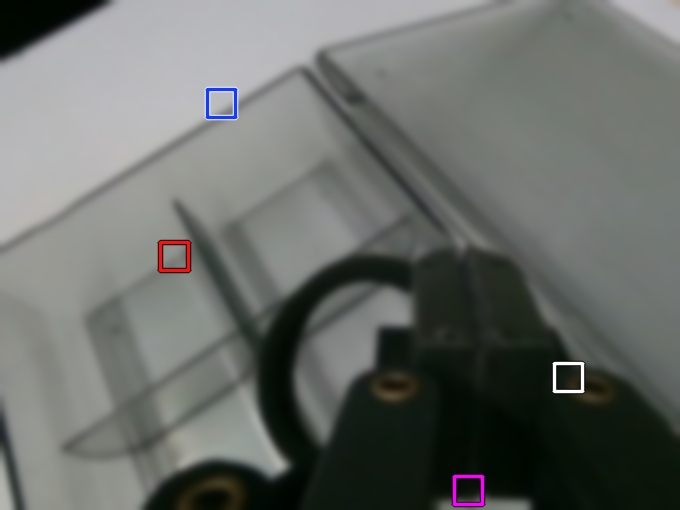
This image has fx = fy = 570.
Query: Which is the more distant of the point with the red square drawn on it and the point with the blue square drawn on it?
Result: The farther one is the point with the blue square drawn on it.
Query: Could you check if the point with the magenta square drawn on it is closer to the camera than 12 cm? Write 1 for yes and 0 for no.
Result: 1
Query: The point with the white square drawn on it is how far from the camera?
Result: 7.1 cm.
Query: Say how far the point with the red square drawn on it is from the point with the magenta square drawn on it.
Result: Straight line: 16.9 cm.
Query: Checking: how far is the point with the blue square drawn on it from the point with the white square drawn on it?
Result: The distance is about 22.8 cm.
